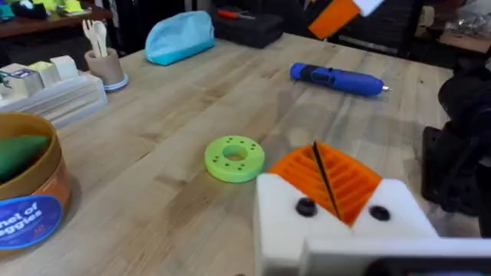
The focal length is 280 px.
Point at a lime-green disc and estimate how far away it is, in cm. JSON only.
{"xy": [234, 153], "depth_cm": 43.2}
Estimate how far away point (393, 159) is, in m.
0.454
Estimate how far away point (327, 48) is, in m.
0.868
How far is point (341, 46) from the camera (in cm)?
89.0
